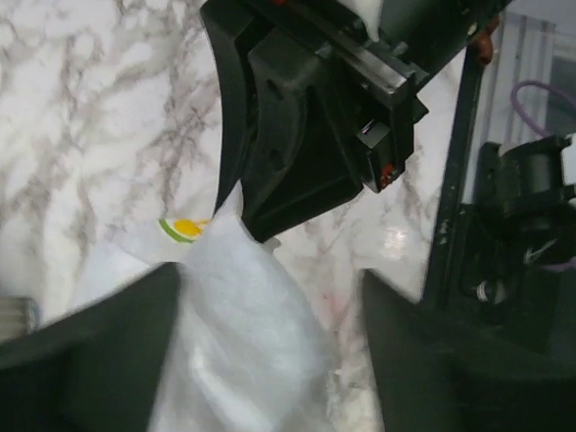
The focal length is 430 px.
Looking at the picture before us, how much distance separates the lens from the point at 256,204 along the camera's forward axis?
6.99 inches

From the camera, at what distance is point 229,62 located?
148 millimetres

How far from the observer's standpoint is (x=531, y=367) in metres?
0.067

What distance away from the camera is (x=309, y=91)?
12.6 cm

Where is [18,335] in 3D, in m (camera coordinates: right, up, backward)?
(-0.277, -0.122, -0.428)

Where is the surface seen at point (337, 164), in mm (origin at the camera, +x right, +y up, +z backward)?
(22, 23, -188)

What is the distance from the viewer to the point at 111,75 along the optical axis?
0.553m

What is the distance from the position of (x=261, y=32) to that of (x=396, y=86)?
0.156 feet

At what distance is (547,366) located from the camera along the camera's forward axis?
7.5 centimetres

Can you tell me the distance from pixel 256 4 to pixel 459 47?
83mm

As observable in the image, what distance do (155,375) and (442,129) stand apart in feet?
1.710

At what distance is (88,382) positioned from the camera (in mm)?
79

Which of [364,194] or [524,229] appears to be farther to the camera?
[364,194]

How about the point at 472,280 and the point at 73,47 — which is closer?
the point at 472,280

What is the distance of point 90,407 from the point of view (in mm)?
80

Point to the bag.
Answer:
(248, 339)

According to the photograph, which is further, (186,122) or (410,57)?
(186,122)

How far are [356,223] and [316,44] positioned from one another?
0.404 meters
